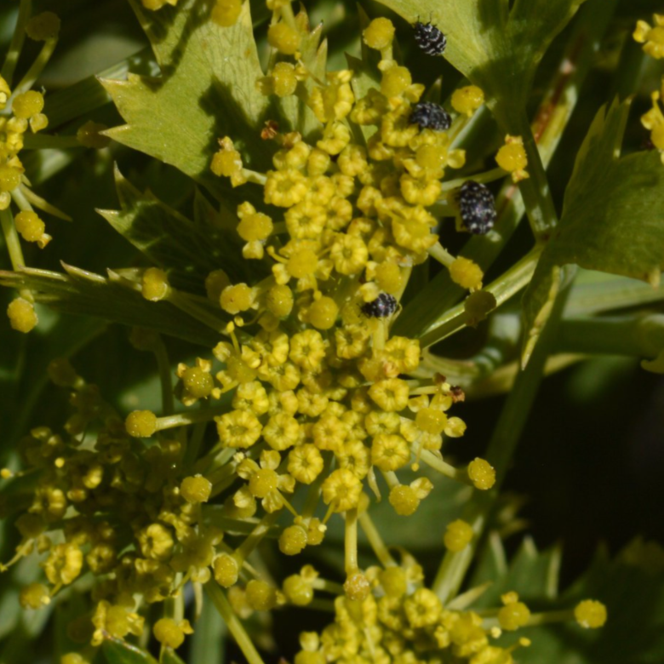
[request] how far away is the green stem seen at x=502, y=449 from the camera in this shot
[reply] approximately 0.096 m
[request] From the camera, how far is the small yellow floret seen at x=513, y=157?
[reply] approximately 0.080 m
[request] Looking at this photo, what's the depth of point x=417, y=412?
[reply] approximately 0.081 m
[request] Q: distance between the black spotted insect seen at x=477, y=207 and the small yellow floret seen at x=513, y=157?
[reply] approximately 0.004 m
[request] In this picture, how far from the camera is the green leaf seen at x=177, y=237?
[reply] approximately 0.085 m
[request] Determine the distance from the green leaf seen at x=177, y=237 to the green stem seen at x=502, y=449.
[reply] approximately 0.025 m
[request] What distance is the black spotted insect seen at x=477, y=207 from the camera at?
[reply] approximately 0.078 m
